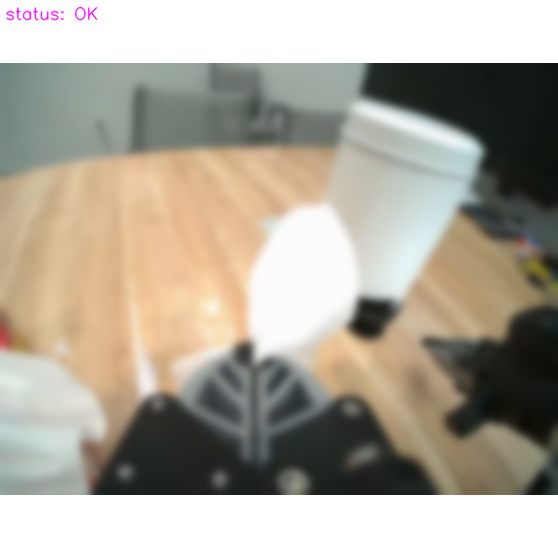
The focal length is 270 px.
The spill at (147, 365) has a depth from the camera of 29.7 cm.
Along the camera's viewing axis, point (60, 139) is 186.8 cm out.
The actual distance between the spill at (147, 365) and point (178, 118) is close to 98.6 cm.
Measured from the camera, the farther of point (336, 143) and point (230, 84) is point (230, 84).
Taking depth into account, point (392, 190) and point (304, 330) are 22.8 cm apart.
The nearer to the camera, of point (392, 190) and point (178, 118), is point (392, 190).
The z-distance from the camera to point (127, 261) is 41.7 cm.
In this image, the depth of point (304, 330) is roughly 12.1 cm.
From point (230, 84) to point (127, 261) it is 236.9 cm.
